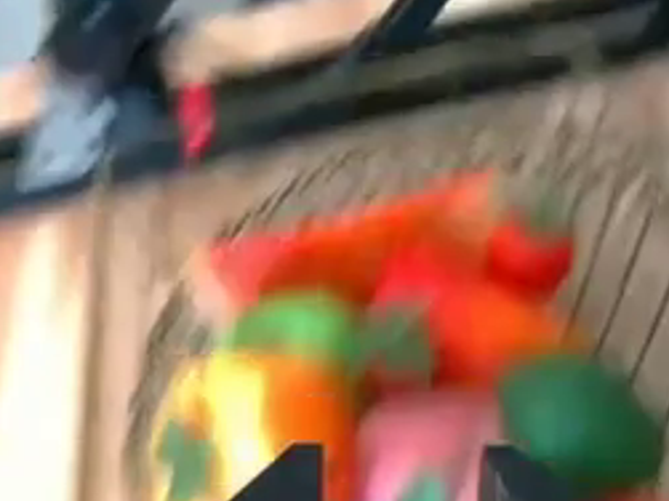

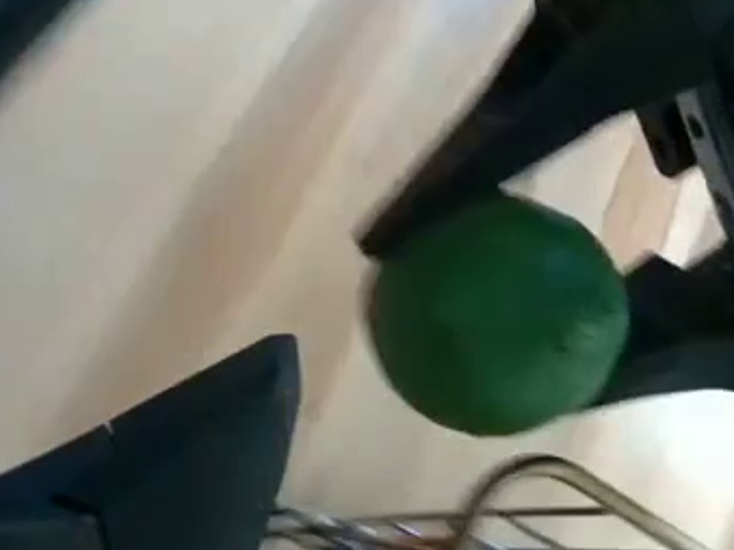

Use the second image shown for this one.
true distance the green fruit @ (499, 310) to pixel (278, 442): 46 mm
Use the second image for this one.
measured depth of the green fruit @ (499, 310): 126 mm
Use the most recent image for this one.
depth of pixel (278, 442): 102 mm
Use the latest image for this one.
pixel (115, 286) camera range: 239 mm
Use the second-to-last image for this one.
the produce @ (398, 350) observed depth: 344 mm
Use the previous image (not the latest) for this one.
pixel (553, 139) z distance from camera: 532 mm
